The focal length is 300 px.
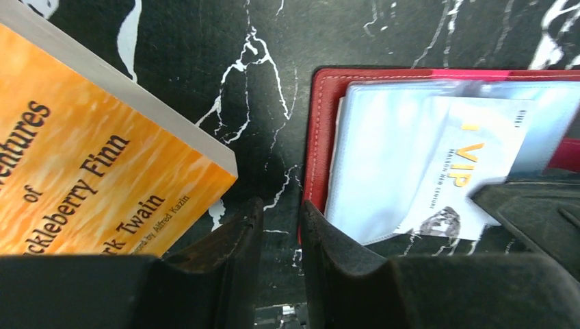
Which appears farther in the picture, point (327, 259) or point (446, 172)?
point (446, 172)

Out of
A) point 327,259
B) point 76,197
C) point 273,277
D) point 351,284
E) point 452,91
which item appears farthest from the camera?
point 273,277

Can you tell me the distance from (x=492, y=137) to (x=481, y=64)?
37 millimetres

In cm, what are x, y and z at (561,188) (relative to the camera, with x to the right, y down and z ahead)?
(13.7, 1.1, 14.4)

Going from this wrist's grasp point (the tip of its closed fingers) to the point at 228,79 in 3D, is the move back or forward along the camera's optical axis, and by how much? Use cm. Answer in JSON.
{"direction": "back", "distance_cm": 2.6}

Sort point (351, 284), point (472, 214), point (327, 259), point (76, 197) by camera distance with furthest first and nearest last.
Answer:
point (472, 214)
point (76, 197)
point (327, 259)
point (351, 284)

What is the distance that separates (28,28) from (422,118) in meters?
0.154

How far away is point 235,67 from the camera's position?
4.77 inches

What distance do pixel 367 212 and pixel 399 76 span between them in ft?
0.238

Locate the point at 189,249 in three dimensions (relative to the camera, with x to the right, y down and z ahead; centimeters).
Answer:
(-2.6, 2.3, 8.1)

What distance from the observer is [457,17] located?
0.130 m

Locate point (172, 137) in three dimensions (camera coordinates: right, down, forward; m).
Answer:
(-0.041, -0.011, 0.107)

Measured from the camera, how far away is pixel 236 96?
0.418 ft

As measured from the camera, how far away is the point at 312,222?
10.6 centimetres

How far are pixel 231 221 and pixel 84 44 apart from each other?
8.3 centimetres

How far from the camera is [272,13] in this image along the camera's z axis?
114 mm

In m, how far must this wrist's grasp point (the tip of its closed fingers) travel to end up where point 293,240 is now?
0.043

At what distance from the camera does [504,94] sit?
0.147m

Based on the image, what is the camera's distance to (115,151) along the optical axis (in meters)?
0.107

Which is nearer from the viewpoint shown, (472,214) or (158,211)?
(158,211)

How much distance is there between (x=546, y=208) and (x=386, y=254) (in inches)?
3.74

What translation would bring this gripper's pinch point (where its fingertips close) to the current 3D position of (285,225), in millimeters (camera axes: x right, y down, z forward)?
(3, 16, 24)

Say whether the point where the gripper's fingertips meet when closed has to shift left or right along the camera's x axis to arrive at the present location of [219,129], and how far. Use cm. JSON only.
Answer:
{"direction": "left", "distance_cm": 2.7}

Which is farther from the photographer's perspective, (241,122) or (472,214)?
(472,214)

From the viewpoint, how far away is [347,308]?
53 mm

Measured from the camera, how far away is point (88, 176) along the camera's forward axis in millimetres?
110
